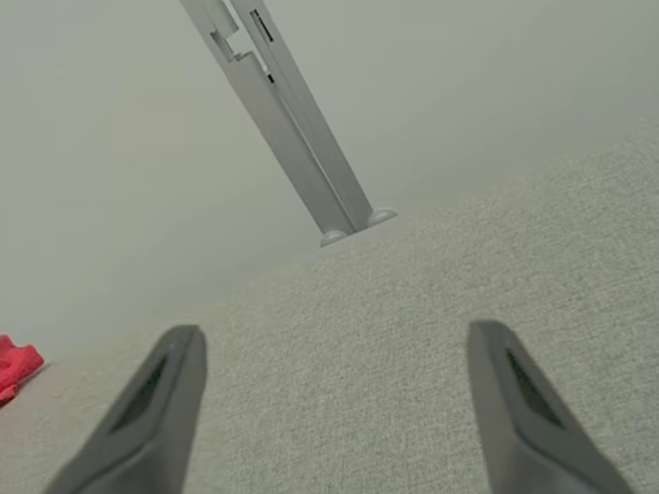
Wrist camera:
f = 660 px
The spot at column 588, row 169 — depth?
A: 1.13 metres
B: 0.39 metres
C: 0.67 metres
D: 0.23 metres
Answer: B
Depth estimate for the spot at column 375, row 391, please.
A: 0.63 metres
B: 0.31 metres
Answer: B
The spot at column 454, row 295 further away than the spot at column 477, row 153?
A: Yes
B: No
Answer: B
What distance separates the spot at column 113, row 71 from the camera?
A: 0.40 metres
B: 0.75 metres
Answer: B
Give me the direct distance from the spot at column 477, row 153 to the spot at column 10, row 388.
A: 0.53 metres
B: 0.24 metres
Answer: A
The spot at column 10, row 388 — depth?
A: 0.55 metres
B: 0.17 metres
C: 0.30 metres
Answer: A
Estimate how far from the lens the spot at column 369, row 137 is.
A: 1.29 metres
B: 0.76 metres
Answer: B
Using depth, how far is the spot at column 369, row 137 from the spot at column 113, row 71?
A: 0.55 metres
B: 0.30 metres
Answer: B
